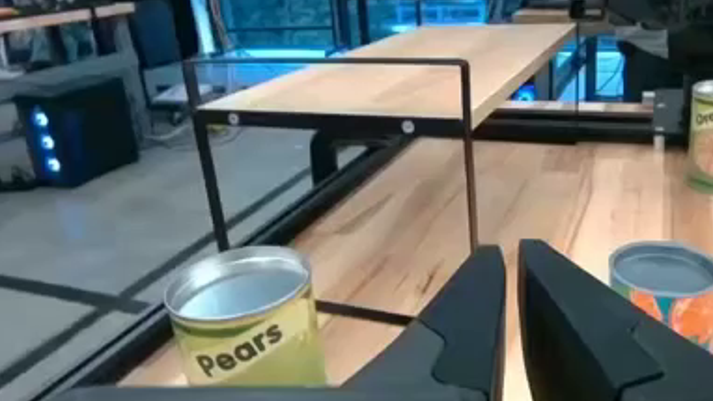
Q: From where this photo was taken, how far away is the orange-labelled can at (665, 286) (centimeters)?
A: Approximately 32.3 centimeters
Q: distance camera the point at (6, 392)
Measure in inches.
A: Approximately 72.4 inches
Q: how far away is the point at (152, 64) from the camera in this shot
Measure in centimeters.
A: Approximately 410.2 centimeters
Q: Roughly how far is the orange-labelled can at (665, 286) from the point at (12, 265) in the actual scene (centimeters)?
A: Approximately 269.1 centimeters
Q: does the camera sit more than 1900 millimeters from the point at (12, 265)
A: Yes
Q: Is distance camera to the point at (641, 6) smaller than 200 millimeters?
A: No
